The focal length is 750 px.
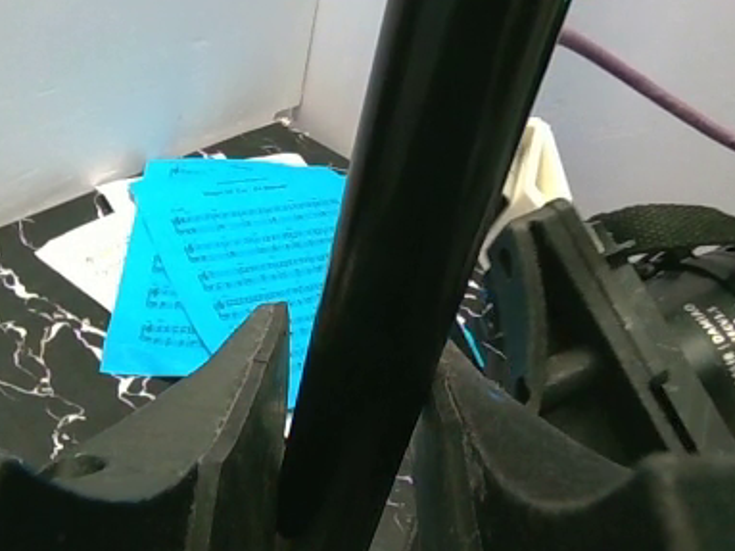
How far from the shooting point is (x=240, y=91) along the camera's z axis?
31.35 inches

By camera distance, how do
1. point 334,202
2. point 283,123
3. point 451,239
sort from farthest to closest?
1. point 283,123
2. point 334,202
3. point 451,239

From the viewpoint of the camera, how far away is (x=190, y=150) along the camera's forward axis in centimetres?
77.9

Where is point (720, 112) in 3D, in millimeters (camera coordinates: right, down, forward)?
(291, -134, 614)

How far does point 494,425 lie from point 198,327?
50.3 centimetres

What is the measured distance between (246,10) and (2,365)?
417 millimetres

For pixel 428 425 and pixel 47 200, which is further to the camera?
pixel 47 200

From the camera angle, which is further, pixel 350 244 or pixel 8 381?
pixel 8 381

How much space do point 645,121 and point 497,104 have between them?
626 mm

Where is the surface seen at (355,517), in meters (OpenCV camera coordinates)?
(-0.002, 0.038, 0.119)

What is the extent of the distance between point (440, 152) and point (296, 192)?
667 millimetres

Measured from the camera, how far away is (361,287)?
97mm

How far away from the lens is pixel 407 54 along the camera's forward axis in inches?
3.16

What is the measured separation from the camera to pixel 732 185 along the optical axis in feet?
2.071

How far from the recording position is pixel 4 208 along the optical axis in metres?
0.621

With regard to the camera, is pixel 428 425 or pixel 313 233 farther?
pixel 313 233

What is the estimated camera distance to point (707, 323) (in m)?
0.206

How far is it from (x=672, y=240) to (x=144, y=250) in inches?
19.36

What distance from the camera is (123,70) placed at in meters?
0.653

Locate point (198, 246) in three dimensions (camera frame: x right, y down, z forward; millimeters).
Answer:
(-145, -25, 646)

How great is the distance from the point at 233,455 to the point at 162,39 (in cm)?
65.9

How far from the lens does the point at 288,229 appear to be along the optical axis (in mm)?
695

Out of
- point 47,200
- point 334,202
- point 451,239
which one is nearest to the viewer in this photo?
point 451,239
